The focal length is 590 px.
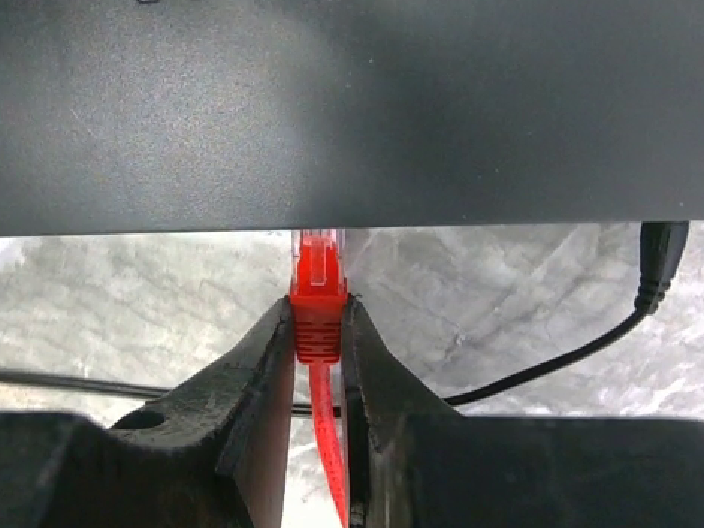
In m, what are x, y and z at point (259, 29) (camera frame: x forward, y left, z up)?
(0.102, 0.016, 0.042)

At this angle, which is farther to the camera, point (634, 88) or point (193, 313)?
point (193, 313)

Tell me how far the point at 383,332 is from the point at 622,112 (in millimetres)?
80

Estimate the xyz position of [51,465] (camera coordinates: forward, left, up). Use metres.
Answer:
(0.033, 0.017, -0.011)

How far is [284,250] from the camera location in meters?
0.15

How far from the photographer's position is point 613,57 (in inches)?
3.86

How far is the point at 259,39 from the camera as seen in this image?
0.337ft

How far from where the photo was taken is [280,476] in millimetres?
110

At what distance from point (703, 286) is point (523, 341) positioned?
4.5cm

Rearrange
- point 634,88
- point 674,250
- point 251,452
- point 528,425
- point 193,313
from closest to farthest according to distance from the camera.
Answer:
1. point 528,425
2. point 251,452
3. point 634,88
4. point 674,250
5. point 193,313

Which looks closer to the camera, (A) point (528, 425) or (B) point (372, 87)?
(A) point (528, 425)

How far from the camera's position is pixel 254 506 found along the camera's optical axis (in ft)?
0.26

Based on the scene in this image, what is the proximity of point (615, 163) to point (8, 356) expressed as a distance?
0.550 feet

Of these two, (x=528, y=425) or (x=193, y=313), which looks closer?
(x=528, y=425)

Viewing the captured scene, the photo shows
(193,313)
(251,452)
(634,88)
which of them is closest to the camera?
(251,452)

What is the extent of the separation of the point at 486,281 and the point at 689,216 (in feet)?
0.17

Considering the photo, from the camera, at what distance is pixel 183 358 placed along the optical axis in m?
0.17

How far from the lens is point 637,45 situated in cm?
9.7

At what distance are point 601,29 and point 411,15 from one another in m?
0.03

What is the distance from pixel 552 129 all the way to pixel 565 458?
0.270 ft

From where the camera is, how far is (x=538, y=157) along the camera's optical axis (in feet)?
0.35

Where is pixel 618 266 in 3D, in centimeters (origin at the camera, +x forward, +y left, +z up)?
(14.4, -6.4, -0.1)

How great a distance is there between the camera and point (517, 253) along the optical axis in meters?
0.14
